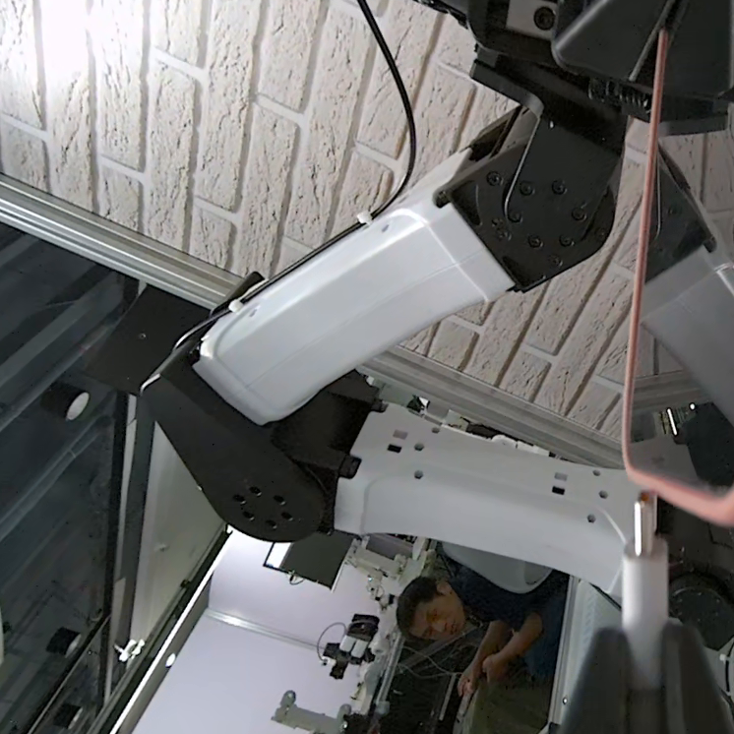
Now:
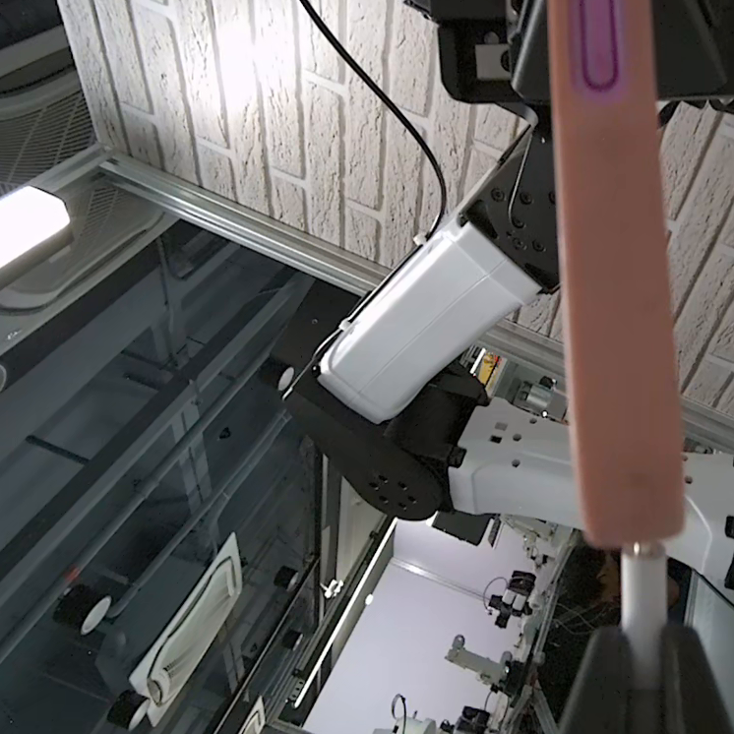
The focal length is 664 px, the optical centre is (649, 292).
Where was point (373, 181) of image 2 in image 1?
[230, 179]
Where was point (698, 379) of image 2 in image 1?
[583, 400]
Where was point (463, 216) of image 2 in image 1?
moved
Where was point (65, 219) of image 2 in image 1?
out of view
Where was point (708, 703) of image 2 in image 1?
on the gripper
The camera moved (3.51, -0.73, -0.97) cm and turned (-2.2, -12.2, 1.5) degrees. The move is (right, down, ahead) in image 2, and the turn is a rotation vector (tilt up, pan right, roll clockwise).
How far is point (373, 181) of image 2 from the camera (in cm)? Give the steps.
Match in image 1: (230, 179)
Lens distortion: small, but non-square pixels can throw off triangulation
Depth ~ 74.5 cm
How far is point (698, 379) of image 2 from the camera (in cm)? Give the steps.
Match in image 1: (583, 400)
Lens distortion: small
Corrected for the turn = (583, 400) rotated by (2.2, 12.2, -1.5) degrees = (727, 374)
Shift in x = 727 - 698 = 29 px
Pixels from centre = 727 - 649 = 78 px
Depth = (focal length * move right - pixels from centre * move ahead) / shift = (664 * 3.51 - 78 * (-0.97)) / 29 = (2330.64 - (-75.66)) / 29 = 2406.3 / 29 = 83.0 cm
